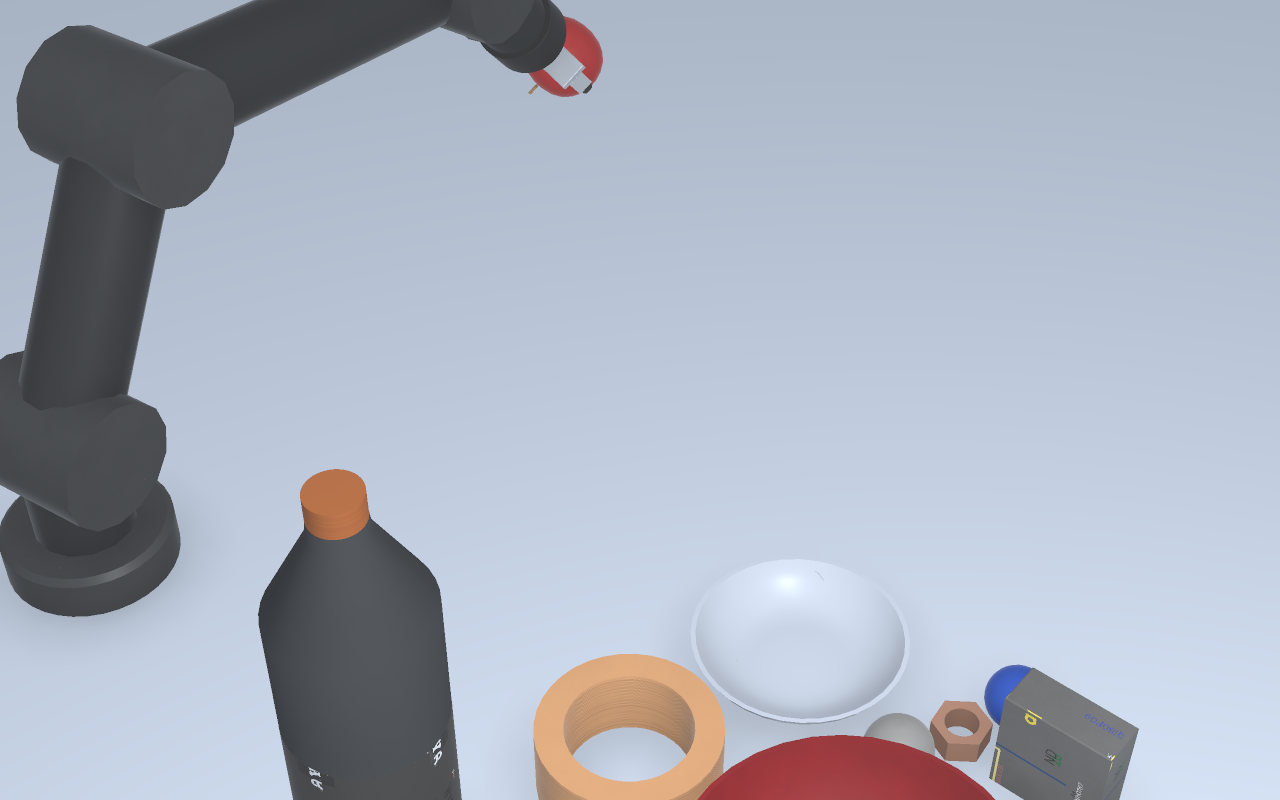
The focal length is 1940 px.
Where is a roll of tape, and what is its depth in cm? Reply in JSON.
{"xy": [621, 705], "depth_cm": 115.9}
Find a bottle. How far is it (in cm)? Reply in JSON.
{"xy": [358, 657], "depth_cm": 90.1}
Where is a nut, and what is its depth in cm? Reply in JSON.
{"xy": [964, 719], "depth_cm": 116.9}
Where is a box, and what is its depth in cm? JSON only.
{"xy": [1060, 744], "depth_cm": 108.4}
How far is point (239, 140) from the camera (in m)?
1.631
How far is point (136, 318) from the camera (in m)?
1.174
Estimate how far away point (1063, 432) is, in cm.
136.7
